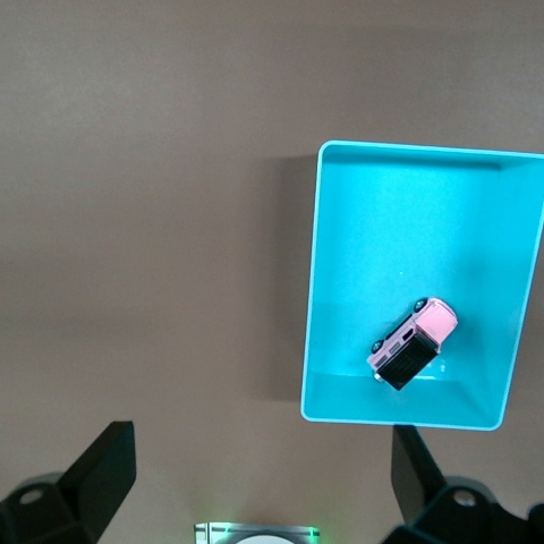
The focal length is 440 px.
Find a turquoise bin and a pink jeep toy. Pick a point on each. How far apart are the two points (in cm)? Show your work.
Turquoise bin: pixel (419, 227), depth ~ 55.1 cm
Pink jeep toy: pixel (413, 342), depth ~ 53.4 cm
Offset in the image plane ~ 14.3 cm
Depth offset = 55.1 - 53.4 = 1.7 cm
Straight-line distance = sqrt(offset in the image plane**2 + depth offset**2) = sqrt(14.3**2 + 1.7**2) = 14.4 cm
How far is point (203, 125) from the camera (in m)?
0.525
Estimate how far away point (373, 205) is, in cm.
54.5
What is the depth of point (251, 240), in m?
0.560
